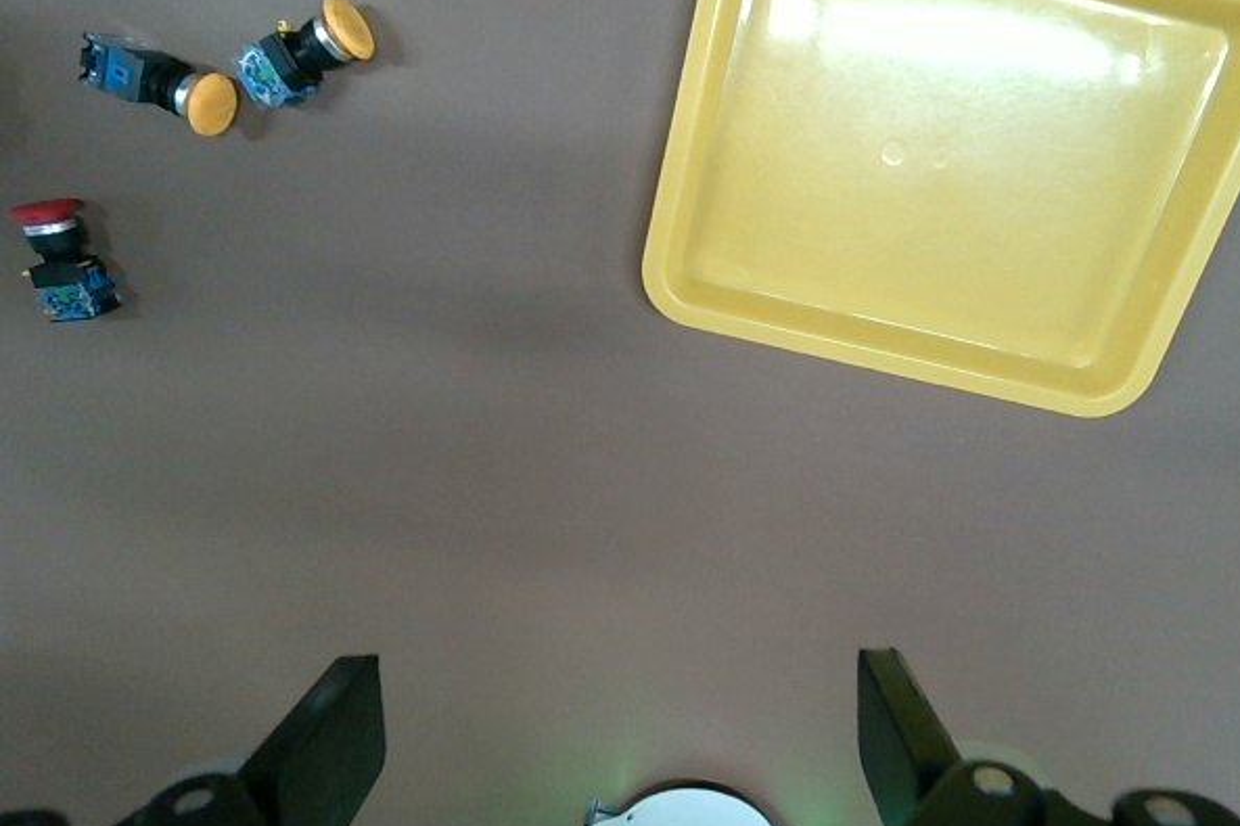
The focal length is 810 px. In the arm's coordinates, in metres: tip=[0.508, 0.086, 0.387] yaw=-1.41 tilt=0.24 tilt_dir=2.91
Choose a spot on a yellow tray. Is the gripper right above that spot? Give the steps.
Yellow tray: pixel (969, 128)
Going straight down, the gripper lands at: (705, 265)
Gap right in the image ≈ 0.160 m
Gap up in the image ≈ 0.086 m
Image right, in the arm's axes = (cos(yaw), sin(yaw)) = (cos(-1.41), sin(-1.41)) = (0.160, -0.987)
Image up, in the arm's axes = (-sin(yaw), cos(yaw)) = (0.987, 0.160)
Move = gap right × image right + gap up × image up = 0.160 × (0.160, -0.987) + 0.086 × (0.987, 0.160) = (0.110, -0.144) m
Goal = tip + move = (0.508, 0.086) + (0.110, -0.144) = (0.618, -0.058) m
Length of the move = √(0.110² + (-0.144)²) = 0.181 m
Lined up (within 0.02 m)? 0.181 ≥ 0.02, so no
